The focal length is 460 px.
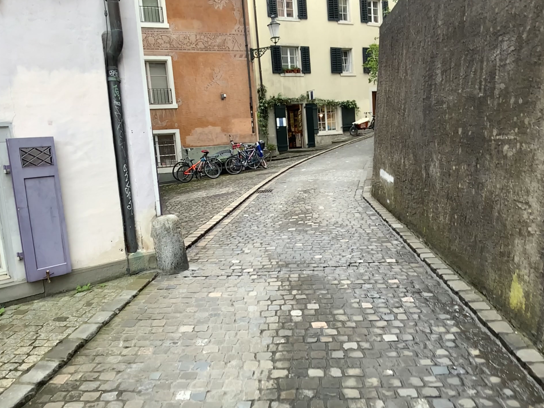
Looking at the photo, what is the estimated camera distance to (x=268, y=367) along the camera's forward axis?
269cm

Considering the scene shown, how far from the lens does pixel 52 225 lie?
12.3 ft

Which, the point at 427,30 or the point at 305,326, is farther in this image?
the point at 427,30

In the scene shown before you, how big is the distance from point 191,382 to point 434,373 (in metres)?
1.35

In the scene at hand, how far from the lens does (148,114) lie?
14.4 feet

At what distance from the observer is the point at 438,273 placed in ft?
13.3

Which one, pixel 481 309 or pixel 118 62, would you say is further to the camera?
pixel 118 62

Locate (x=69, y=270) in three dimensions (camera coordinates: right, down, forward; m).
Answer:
(-1.74, 0.58, 3.90)

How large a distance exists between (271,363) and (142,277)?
1889 mm

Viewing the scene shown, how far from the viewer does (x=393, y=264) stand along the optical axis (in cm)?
439

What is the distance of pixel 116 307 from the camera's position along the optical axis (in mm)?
3546

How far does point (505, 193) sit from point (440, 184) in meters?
1.29

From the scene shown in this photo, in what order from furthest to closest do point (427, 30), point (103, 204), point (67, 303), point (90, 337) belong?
point (427, 30) → point (103, 204) → point (67, 303) → point (90, 337)

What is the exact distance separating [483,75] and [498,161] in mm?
743

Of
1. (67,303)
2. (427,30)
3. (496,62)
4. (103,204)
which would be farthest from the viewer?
(427,30)

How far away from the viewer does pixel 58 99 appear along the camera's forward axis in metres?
3.82

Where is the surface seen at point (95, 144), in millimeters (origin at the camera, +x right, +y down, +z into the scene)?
(-1573, -531, 4048)

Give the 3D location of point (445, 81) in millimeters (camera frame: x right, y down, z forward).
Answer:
(1621, -1143, 4306)

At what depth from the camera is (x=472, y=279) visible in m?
3.60

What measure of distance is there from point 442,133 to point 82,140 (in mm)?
3295

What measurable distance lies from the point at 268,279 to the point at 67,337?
175 cm

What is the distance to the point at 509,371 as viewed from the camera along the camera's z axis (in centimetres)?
253

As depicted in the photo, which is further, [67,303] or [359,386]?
[67,303]
